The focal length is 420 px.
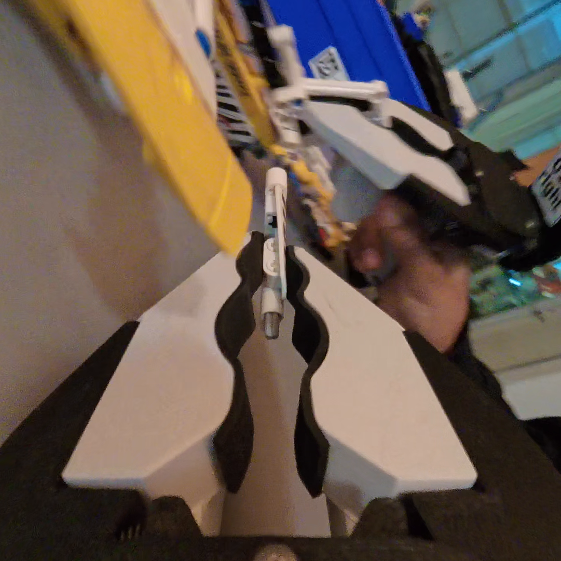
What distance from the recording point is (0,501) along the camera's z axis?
61mm

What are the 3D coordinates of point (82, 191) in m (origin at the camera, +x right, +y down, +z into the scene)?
(-0.070, -0.031, 0.148)

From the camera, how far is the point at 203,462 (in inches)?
2.67

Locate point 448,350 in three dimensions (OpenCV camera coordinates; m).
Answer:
(0.120, 0.050, 0.299)

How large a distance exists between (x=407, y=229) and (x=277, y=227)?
5.21 inches

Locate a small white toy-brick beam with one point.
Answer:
[274, 214]

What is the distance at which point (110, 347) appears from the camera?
89mm

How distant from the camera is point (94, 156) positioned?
0.16 m

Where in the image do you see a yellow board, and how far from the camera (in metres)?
[108, 4], 0.061 metres

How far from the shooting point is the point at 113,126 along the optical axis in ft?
0.57

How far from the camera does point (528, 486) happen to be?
6.3cm

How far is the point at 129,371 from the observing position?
0.272 ft

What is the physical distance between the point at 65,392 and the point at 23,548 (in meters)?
0.03

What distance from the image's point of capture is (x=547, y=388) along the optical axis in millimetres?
2837

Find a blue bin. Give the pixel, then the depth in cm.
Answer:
(329, 9), 43.4 cm
